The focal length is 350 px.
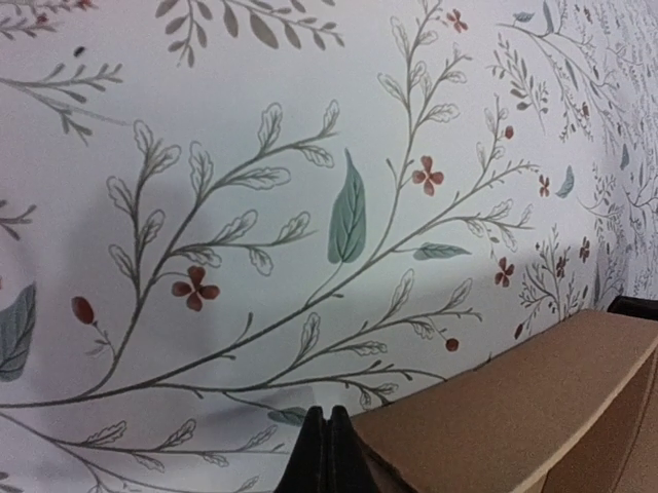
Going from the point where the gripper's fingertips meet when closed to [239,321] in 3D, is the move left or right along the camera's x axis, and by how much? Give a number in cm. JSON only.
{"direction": "left", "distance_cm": 2.5}

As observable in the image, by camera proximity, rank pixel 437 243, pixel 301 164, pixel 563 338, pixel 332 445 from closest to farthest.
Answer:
1. pixel 332 445
2. pixel 301 164
3. pixel 437 243
4. pixel 563 338

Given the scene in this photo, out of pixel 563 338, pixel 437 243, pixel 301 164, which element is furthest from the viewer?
pixel 563 338

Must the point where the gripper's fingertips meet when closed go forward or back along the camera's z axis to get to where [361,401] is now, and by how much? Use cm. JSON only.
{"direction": "forward", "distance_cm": 2.4}

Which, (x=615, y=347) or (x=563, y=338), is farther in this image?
(x=563, y=338)

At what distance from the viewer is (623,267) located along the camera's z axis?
0.23m

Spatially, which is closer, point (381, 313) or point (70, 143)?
point (70, 143)

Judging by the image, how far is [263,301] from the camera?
10.0cm

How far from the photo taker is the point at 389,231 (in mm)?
116

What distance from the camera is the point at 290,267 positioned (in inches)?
4.05

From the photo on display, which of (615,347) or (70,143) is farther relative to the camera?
(615,347)

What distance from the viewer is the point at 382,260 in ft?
0.38

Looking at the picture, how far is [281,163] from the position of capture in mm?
99

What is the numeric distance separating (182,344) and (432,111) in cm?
11.6

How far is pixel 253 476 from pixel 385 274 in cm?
8.5

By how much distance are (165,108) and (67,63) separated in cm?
3.4

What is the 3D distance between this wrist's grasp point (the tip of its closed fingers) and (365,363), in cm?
2.9

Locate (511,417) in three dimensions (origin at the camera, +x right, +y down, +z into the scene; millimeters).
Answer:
(61, 58, 95)

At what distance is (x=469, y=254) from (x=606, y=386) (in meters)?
0.08

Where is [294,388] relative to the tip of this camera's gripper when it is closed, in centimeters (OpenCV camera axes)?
(-1.0, -0.5, 1.3)

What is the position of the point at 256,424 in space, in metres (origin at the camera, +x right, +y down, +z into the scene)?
(-0.022, 0.059, 0.101)

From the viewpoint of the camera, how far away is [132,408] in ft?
0.28

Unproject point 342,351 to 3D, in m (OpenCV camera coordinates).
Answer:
(0.006, 0.037, 0.112)

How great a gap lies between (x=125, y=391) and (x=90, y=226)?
4.8 centimetres

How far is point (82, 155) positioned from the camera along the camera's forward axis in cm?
7.6

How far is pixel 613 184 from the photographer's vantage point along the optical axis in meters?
0.20

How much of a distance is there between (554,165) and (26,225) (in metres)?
0.23
